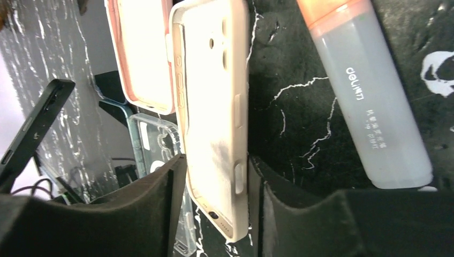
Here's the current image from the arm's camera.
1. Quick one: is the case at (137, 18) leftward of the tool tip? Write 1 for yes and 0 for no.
1
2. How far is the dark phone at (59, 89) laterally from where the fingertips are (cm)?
17.7cm to the left.
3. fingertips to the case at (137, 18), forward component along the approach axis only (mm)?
108mm.
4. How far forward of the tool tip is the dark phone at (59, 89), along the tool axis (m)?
0.119m.
